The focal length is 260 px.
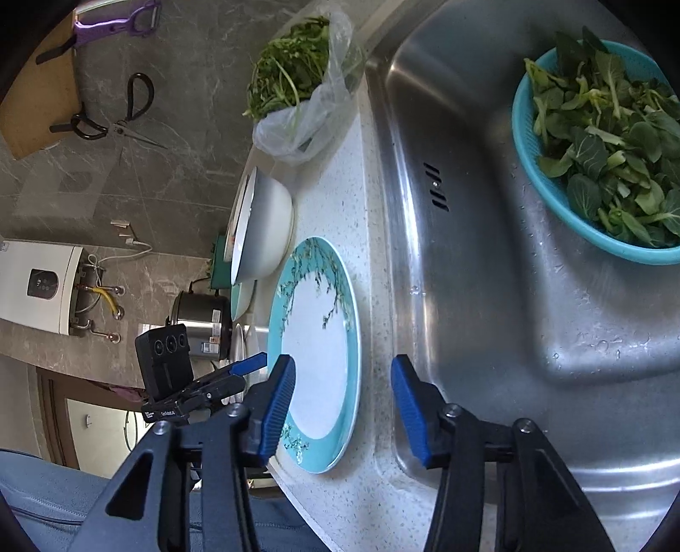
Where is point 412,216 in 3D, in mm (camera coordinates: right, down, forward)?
(48, -51, 168)

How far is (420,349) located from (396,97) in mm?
232

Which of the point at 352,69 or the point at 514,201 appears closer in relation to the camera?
the point at 352,69

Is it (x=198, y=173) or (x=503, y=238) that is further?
(x=198, y=173)

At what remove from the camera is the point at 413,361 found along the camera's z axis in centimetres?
14.5

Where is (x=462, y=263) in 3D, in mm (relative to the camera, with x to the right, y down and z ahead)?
(90, -21, 179)

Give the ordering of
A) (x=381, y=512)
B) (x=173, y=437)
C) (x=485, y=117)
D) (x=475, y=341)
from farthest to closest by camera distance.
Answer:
(x=485, y=117), (x=475, y=341), (x=381, y=512), (x=173, y=437)

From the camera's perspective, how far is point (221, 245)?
0.728 metres

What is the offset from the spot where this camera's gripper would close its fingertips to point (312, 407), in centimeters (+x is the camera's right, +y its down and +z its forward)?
(-2.4, 5.6, 6.4)

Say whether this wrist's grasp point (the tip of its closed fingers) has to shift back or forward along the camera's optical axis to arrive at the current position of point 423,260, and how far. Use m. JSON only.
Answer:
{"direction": "forward", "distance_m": 0.031}

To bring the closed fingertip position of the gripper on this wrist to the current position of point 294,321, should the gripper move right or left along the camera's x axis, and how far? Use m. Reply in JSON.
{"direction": "left", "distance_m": 0.045}

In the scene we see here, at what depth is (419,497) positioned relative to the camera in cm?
9.5

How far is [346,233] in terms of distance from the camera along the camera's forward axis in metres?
0.184

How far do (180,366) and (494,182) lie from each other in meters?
0.399

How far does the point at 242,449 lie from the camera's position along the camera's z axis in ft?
0.209

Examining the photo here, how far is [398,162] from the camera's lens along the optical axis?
181 mm

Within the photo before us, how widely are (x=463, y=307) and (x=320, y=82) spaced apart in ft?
0.775

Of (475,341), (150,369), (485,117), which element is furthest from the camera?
(485,117)

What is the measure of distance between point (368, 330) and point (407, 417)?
0.215 feet

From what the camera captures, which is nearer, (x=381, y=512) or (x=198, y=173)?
(x=381, y=512)

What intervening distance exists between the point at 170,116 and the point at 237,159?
0.625 feet

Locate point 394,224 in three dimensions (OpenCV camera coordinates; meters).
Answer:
(0.035, -0.044, 0.166)

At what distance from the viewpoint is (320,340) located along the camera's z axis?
19.4 centimetres

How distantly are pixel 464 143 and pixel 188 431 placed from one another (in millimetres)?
333

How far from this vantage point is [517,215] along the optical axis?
9.65 inches

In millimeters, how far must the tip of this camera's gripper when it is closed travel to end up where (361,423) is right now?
44

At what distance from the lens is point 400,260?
16.0 centimetres
